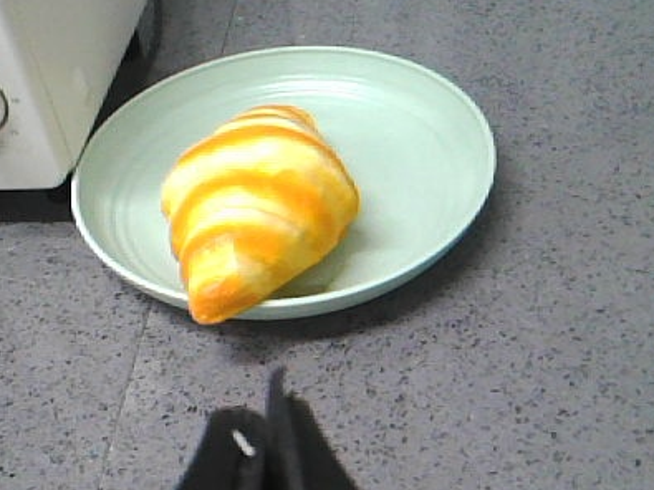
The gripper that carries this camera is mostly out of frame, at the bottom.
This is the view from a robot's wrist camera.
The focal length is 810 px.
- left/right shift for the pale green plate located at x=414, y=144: right by 7.8 centimeters
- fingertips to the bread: 20.3 centimeters
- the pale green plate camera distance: 40.6 centimeters
